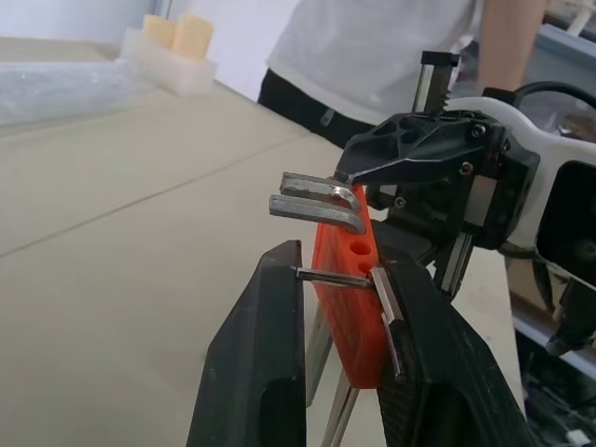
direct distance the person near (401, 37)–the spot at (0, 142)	644 millimetres
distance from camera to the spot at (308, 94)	827 millimetres
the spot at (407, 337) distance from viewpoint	66 millimetres
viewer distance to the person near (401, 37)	741 millimetres
